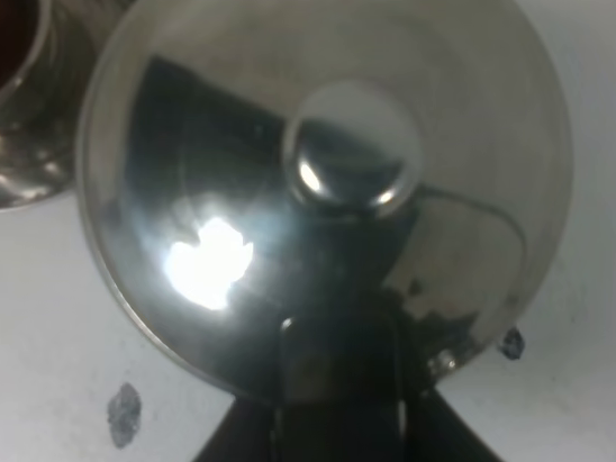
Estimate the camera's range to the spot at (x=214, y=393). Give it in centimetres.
19.5 centimetres

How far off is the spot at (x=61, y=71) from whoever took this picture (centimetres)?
18.6 centimetres

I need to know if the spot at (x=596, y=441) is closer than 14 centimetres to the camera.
no

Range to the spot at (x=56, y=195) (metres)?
0.197 metres

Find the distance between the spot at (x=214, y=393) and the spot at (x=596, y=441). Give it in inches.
4.3 inches

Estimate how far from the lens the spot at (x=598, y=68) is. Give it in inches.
8.1 inches

